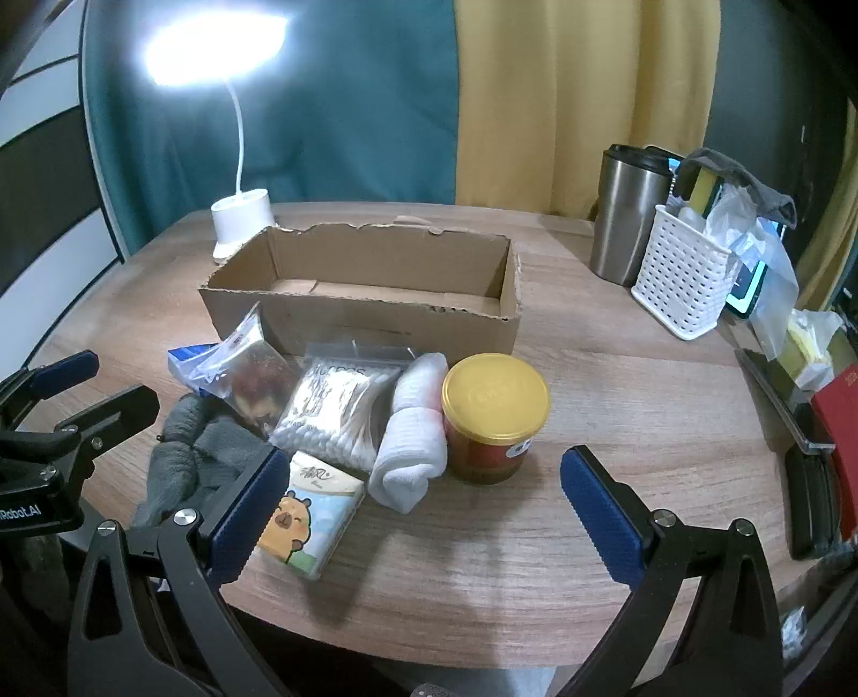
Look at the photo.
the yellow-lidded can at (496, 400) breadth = 5.1 centimetres
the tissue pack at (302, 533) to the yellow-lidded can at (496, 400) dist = 12.3 centimetres
